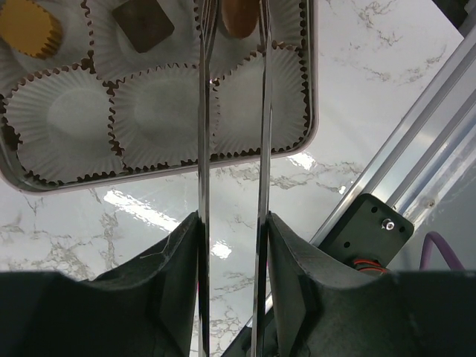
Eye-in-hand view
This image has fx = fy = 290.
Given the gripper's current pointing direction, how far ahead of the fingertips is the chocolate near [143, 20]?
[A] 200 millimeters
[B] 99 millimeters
B

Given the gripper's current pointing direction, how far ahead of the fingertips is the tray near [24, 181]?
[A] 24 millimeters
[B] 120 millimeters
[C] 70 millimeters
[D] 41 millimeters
A

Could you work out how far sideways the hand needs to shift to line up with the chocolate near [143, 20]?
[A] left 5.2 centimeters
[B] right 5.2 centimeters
A

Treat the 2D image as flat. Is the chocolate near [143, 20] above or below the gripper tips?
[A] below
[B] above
B

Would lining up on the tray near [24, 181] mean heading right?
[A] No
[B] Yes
A

